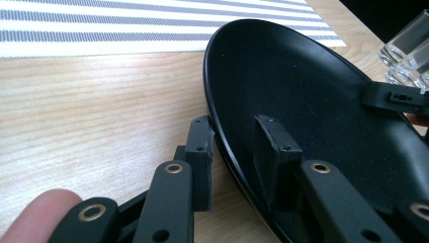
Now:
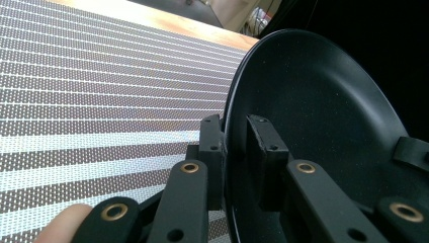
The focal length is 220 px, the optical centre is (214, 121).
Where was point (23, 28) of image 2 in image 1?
out of view
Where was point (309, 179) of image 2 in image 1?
on the gripper
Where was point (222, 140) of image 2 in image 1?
on the gripper
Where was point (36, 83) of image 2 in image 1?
out of view
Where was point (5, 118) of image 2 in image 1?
out of view
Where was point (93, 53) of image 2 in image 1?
out of view
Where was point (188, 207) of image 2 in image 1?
on the gripper
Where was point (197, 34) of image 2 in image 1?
out of view
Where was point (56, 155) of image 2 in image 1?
out of view
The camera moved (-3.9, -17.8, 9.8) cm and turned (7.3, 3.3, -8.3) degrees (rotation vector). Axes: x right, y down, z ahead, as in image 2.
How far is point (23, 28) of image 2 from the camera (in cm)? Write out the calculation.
In image 1: out of view, so can't triangulate
Depth ≈ 17.9 cm
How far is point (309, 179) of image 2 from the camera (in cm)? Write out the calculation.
In image 1: it moves with the camera, so can't triangulate
Depth ≈ 6.3 cm
